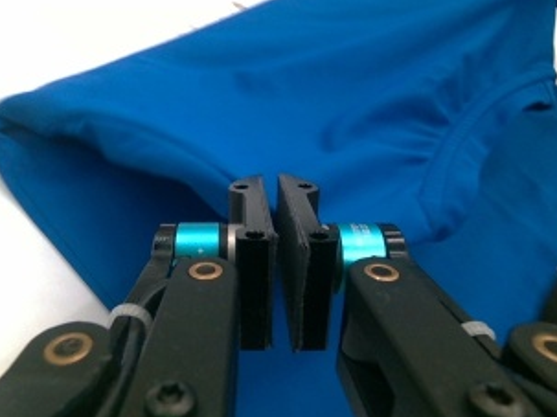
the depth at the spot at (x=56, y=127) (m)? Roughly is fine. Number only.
0.16
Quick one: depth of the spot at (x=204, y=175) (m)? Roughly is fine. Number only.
0.16
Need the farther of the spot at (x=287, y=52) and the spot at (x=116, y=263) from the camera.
spot at (x=287, y=52)
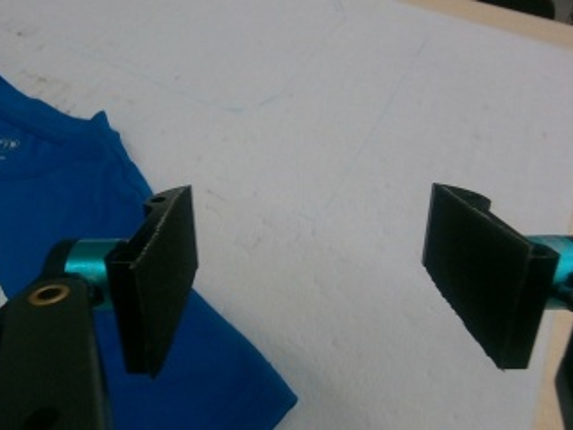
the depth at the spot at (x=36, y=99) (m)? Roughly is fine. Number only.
0.26
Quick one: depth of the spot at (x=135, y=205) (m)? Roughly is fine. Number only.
0.21
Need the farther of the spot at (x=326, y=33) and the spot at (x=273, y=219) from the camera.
spot at (x=326, y=33)
